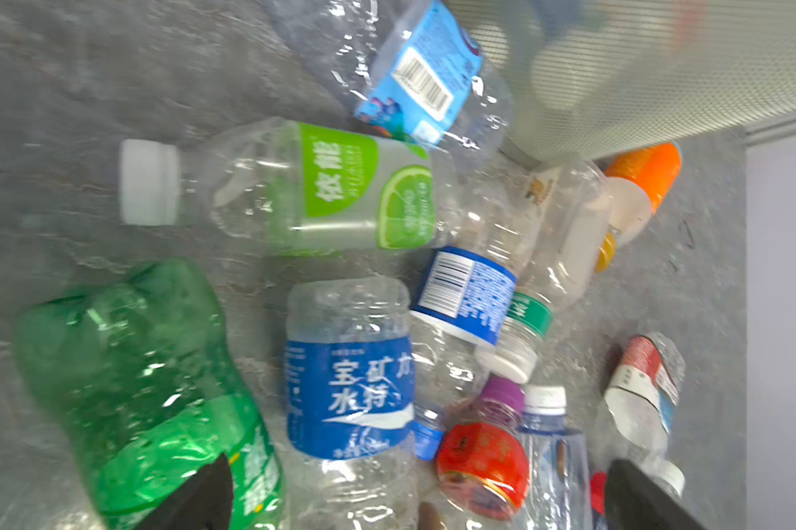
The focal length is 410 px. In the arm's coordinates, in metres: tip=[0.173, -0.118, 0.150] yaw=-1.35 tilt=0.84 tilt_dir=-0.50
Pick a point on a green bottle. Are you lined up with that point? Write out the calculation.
Green bottle: pixel (122, 355)
Going straight down, the gripper lands at: (263, 411)
Gap right in the picture ≈ -0.052 m
Gap up in the picture ≈ 0.025 m
Picture right, in the arm's axes = (cos(yaw), sin(yaw)) = (cos(-1.35), sin(-1.35)) = (0.219, -0.976)
Picture up, in the arm's axes = (-sin(yaw), cos(yaw)) = (0.976, 0.219)
Move = gap right × picture right + gap up × picture up = -0.052 × (0.219, -0.976) + 0.025 × (0.976, 0.219) = (0.013, 0.056) m
Goal = tip + move = (0.173, -0.118) + (0.013, 0.056) = (0.186, -0.062) m
Distance to move = √(0.013² + 0.056²) = 0.057 m
Lined up (within 0.02 m)? 0.057 ≥ 0.02, so no
